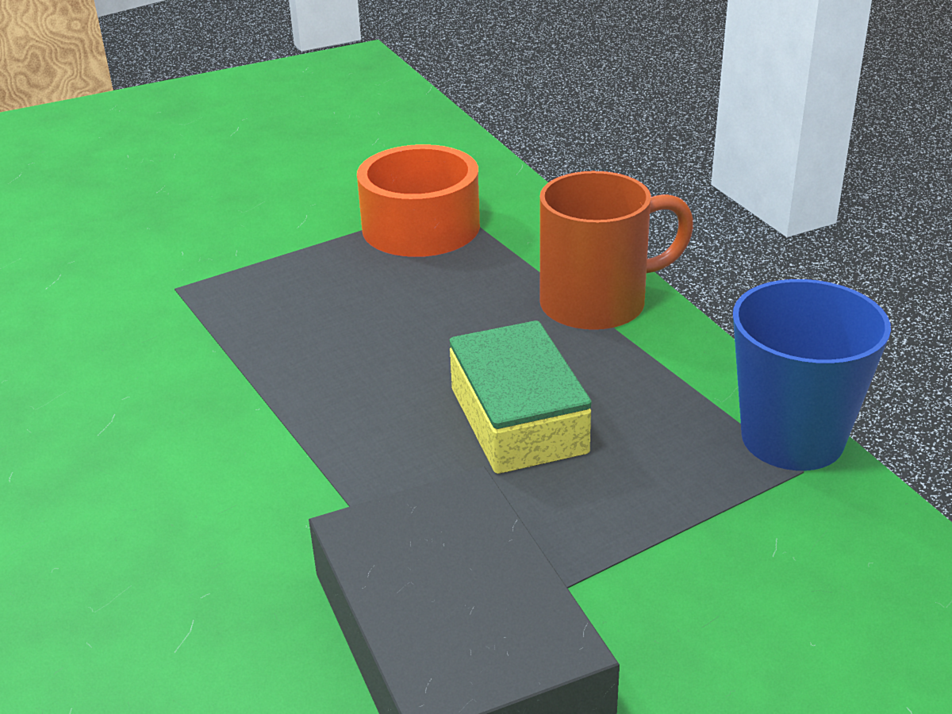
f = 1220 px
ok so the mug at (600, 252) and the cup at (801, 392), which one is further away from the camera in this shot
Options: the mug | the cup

the mug

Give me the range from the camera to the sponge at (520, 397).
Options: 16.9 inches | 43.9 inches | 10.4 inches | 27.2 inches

27.2 inches

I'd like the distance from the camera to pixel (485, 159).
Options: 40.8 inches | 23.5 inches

40.8 inches

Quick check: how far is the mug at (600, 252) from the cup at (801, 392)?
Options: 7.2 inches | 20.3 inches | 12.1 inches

7.2 inches

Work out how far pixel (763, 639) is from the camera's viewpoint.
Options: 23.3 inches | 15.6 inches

23.3 inches

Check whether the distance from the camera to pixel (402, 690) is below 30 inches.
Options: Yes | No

Yes

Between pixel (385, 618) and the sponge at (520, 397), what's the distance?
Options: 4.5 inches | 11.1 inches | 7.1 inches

7.1 inches

